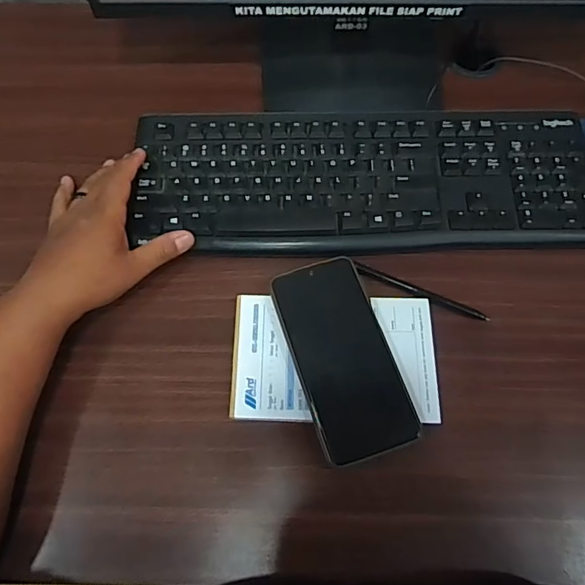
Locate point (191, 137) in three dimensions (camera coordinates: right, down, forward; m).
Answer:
(-0.100, -0.152, 0.474)

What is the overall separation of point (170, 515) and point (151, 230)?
23.7 cm

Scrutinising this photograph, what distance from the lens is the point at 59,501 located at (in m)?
0.371

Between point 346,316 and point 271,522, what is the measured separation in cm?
17.0

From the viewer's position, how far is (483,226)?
1.458ft

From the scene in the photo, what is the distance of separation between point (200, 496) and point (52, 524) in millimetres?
113

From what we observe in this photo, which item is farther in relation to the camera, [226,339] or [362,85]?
[362,85]

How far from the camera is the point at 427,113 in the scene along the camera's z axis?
48.4 cm

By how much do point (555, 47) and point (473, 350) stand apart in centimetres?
36.6

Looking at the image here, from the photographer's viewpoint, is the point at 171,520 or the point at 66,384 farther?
the point at 66,384

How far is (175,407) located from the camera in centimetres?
39.5

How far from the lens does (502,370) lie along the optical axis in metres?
0.410

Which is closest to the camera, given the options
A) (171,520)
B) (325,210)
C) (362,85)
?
(171,520)

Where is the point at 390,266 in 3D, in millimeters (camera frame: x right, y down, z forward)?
(88, -23, 436)

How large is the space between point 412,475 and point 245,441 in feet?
0.436

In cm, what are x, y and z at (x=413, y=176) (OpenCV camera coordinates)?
(11.4, -11.0, 45.9)

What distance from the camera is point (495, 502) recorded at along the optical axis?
373 mm

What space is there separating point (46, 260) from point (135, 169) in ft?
0.377

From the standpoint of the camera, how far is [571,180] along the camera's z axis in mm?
455

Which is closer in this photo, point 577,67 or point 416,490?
point 416,490

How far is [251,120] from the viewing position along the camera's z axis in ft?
1.583

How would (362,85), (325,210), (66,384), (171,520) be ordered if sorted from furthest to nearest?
(362,85) > (325,210) > (66,384) > (171,520)

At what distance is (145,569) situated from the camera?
13.73 inches
